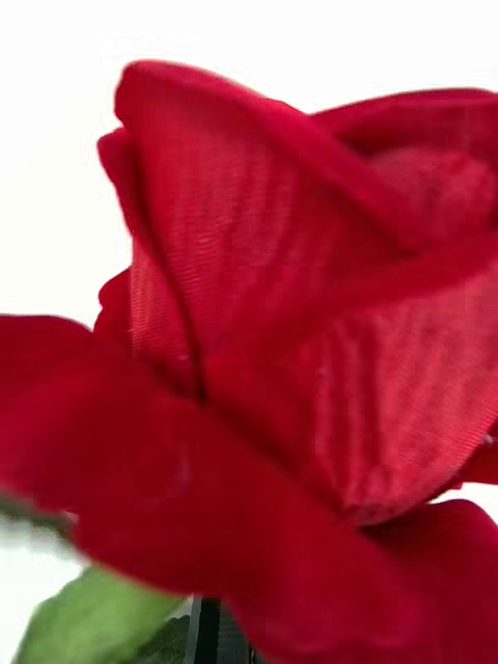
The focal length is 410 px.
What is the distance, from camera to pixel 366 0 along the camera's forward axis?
9.9cm
